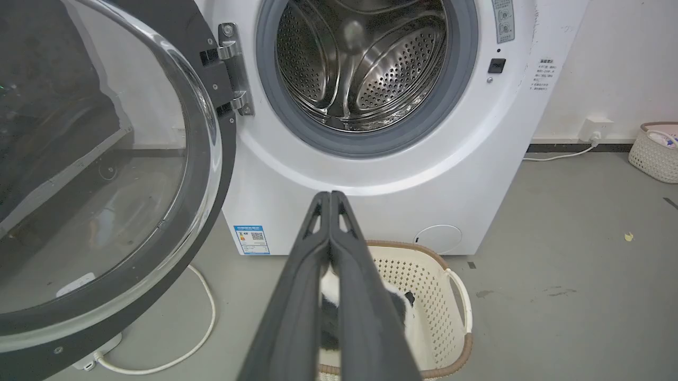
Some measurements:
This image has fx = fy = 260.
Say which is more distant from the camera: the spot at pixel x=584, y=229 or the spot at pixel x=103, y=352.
spot at pixel x=584, y=229
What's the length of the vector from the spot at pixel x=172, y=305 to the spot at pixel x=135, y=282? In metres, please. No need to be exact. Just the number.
0.43
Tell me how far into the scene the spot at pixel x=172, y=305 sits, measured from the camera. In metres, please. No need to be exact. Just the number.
0.60
